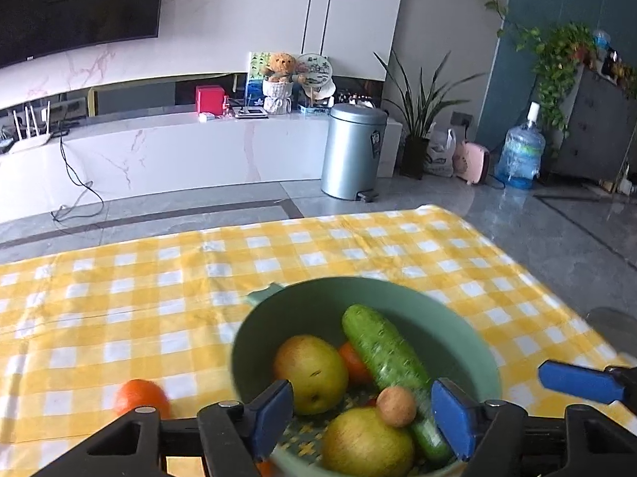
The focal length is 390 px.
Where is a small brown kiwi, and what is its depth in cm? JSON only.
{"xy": [397, 406], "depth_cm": 23.6}
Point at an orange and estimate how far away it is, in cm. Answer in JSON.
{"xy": [353, 360], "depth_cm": 32.4}
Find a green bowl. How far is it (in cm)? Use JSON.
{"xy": [474, 358], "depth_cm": 30.4}
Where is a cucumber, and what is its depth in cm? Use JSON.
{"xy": [386, 350], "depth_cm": 28.3}
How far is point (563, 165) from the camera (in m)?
2.455
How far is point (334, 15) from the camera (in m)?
1.523
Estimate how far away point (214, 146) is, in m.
1.478
